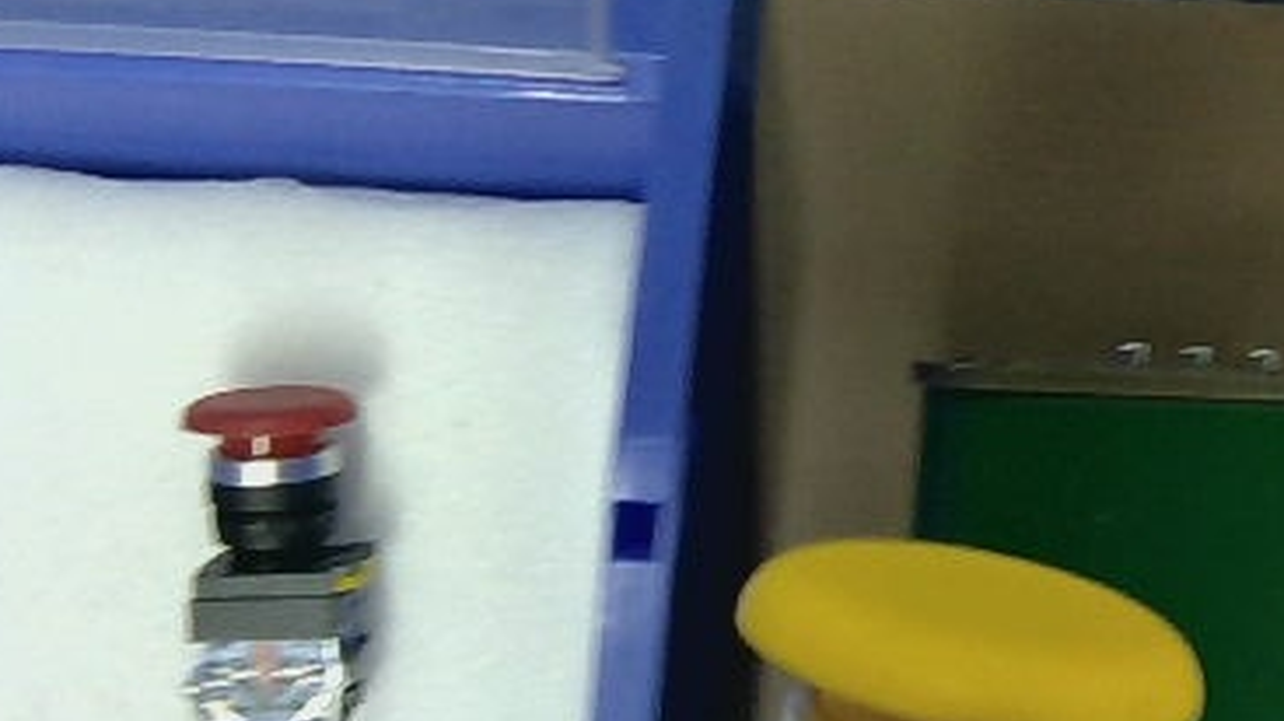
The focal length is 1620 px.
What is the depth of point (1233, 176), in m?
0.41
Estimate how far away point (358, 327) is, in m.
0.38
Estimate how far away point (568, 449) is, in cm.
38.6
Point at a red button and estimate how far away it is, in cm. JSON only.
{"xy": [257, 418], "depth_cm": 35.1}
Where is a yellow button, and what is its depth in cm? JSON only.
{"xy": [1019, 659], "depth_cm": 13.9}
